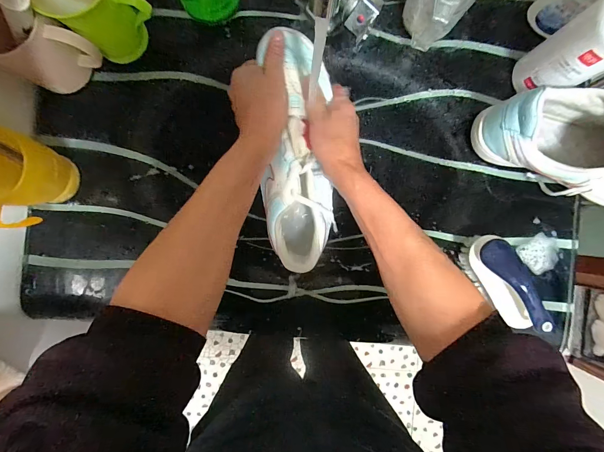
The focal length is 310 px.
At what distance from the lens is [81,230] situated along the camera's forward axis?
43.9cm

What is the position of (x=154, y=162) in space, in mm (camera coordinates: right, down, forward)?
(-214, -92, 450)

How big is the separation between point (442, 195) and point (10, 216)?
1.981 ft

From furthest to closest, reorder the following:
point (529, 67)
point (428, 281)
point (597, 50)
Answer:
point (529, 67)
point (597, 50)
point (428, 281)

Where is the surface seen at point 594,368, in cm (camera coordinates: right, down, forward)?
(100.8, 49.2, 107.3)

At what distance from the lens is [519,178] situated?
44.7 cm

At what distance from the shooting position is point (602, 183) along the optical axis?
0.43 meters

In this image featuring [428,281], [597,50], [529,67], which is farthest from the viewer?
[529,67]

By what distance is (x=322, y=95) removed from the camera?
0.38m

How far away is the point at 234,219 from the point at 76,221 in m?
0.28

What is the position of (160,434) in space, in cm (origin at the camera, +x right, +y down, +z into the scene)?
(-10.8, 16.0, 23.8)

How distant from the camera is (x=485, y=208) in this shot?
469 millimetres

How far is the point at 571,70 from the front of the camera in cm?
36.4

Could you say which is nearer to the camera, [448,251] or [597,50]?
[597,50]

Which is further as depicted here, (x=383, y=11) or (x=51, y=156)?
(x=383, y=11)

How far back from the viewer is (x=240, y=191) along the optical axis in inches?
12.28

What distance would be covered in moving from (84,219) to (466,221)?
558 millimetres

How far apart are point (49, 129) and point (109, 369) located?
1.241ft

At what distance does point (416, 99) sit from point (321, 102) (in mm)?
166

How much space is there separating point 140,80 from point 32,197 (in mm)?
210

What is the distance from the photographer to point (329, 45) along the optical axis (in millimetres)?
443

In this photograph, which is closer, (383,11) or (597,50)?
(597,50)

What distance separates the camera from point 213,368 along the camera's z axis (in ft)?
3.91
